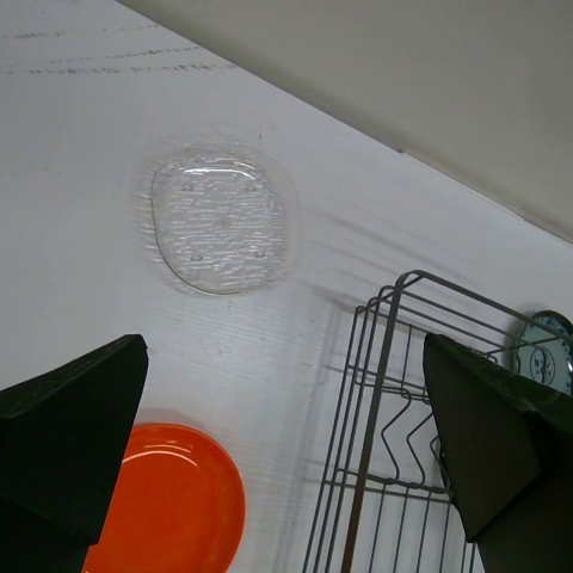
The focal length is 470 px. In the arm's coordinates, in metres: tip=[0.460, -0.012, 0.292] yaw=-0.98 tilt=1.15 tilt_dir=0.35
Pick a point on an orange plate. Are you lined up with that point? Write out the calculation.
Orange plate: pixel (174, 519)
Spot straight below the gripper: (137, 372)
Offset right in the image ≈ 0.036 m
Offset up in the image ≈ -0.118 m
Image right, in the arm's axes = (cos(yaw), sin(yaw)) = (cos(-0.98), sin(-0.98)) = (0.557, -0.830)
Image up, in the arm's axes = (-sin(yaw), cos(yaw)) = (0.830, 0.557)
Move = offset right × image right + offset up × image up = 0.036 × (0.557, -0.830) + (-0.118) × (0.830, 0.557) = (-0.078, -0.096) m
New position = tip + move = (0.460, -0.012) + (-0.078, -0.096) = (0.382, -0.108) m
Distance to move = √((-0.078)² + (-0.096)²) = 0.124 m
Lined up (within 0.02 m)? 0.124 ≥ 0.02, so no
